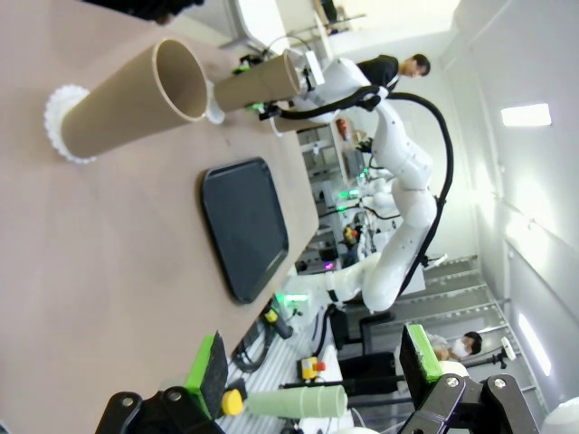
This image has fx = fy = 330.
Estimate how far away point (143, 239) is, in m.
0.40
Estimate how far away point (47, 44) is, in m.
0.27
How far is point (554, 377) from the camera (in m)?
2.57
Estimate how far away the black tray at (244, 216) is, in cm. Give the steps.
True span ~ 26.4 cm
Edge pixels: (230, 165), (264, 287)
Span in pixels = sqrt((264 - 230)**2 + (287 - 165)**2) = 127 px
Distance = focal length * true span / span in pixels = 330 * 26.4 / 127 = 68.6 cm
